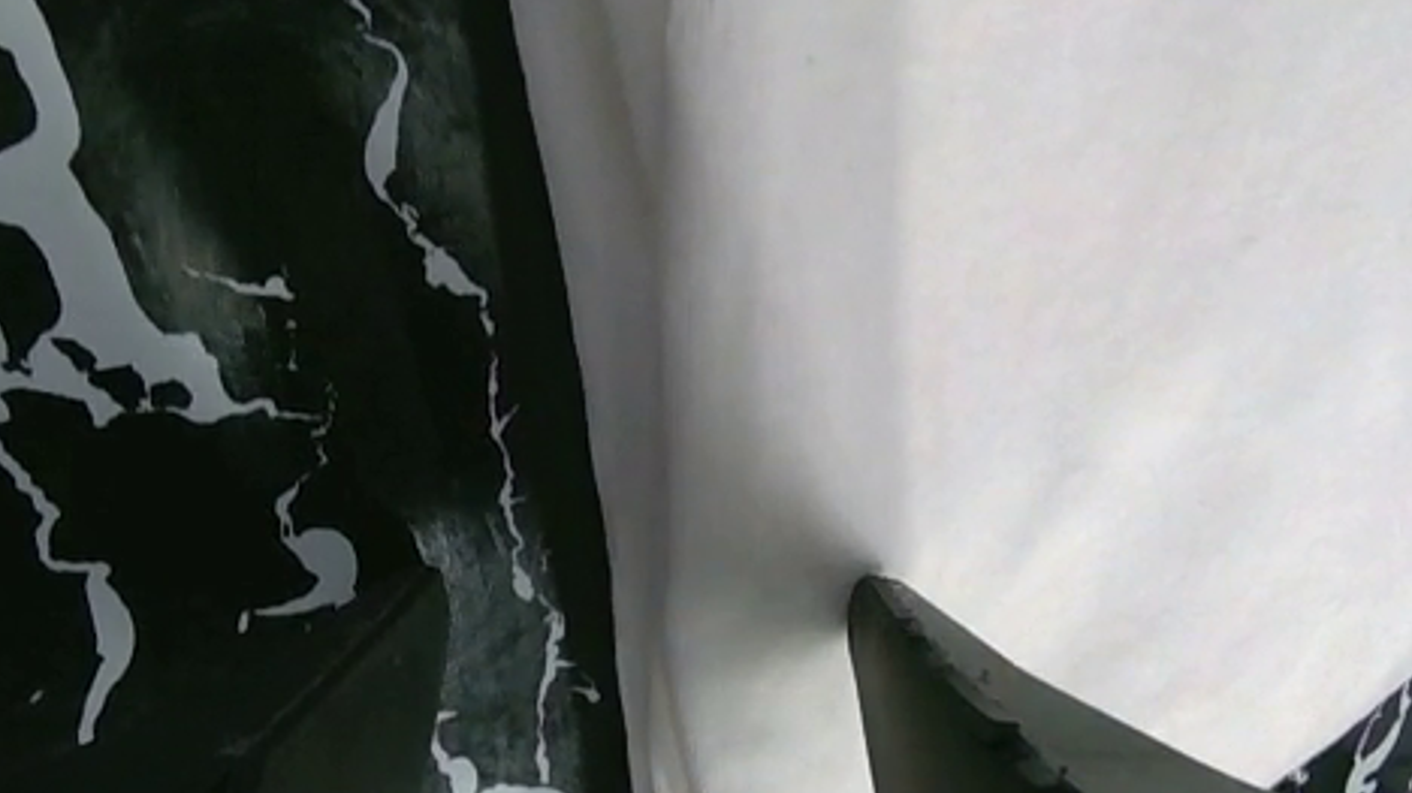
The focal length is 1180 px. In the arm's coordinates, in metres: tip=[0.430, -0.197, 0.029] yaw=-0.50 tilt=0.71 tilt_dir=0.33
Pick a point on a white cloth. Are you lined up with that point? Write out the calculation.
White cloth: at (1078, 122)
Going straight down, the gripper lands at: (641, 603)
Offset right in the picture ~ 0.057 m
Offset up in the picture ~ 0.058 m
Picture right, in the arm's axes = (cos(yaw), sin(yaw)) = (cos(-0.50), sin(-0.50)) = (0.878, -0.479)
Picture up, in the arm's axes = (-sin(yaw), cos(yaw)) = (0.479, 0.878)
Move = offset right * picture right + offset up * picture up = 0.057 * (0.878, -0.479) + 0.058 * (0.479, 0.878) = (0.078, 0.024) m
Goal = tip + move = (0.430, -0.197) + (0.078, 0.024) = (0.508, -0.173) m
Length of the move = sqrt(0.078**2 + 0.024**2) = 0.082 m
Lined up (within 0.02 m)? 0.082 >= 0.02, so no
